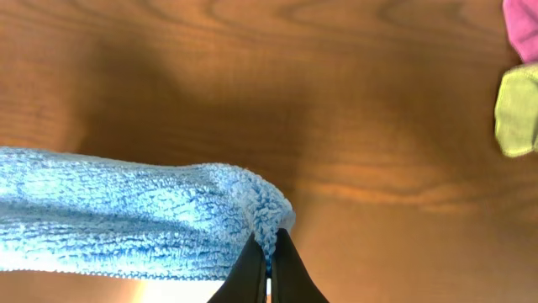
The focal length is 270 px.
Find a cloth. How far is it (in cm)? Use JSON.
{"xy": [516, 108], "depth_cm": 32.9}
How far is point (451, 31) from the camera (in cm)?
36.1
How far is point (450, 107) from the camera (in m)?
0.345
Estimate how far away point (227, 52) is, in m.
0.362
